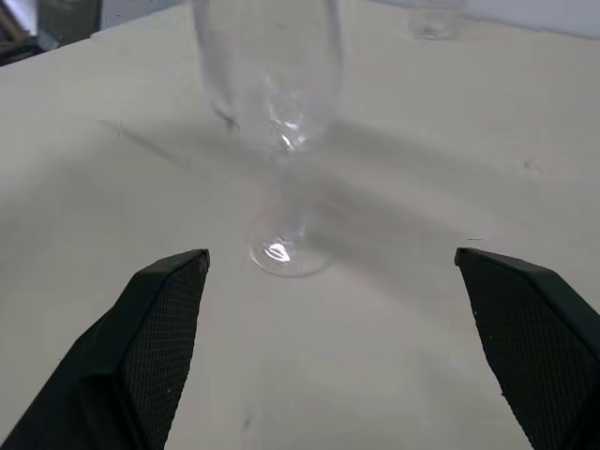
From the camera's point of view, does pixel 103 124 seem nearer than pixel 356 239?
No

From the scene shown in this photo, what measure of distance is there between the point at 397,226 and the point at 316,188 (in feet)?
0.24

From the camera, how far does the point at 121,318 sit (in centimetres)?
6.4

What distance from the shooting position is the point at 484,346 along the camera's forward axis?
8.9cm

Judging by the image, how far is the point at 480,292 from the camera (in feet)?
0.30

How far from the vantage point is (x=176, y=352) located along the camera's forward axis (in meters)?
0.08

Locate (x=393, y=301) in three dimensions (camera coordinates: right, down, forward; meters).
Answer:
(0.060, 0.048, 0.231)

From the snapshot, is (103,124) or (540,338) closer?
(540,338)

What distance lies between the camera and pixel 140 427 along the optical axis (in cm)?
6.1

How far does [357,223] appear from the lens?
0.28 meters

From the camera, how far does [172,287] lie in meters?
0.07

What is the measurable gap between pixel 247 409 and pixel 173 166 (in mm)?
240

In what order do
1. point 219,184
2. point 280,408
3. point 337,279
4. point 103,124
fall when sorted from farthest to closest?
point 103,124
point 219,184
point 337,279
point 280,408

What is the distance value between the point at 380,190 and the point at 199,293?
0.24 m

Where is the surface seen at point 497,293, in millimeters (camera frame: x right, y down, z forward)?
(46, 16, 84)

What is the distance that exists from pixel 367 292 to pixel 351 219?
0.220ft

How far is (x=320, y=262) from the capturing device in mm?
263

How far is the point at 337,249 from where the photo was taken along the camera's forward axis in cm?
26.9

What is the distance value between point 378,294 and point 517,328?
0.16 metres

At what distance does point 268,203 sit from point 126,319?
0.24 meters

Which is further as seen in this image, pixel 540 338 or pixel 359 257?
pixel 359 257

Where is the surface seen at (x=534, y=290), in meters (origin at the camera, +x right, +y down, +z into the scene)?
(0.046, 0.013, 0.071)

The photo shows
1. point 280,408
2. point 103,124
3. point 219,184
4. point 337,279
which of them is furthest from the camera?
point 103,124
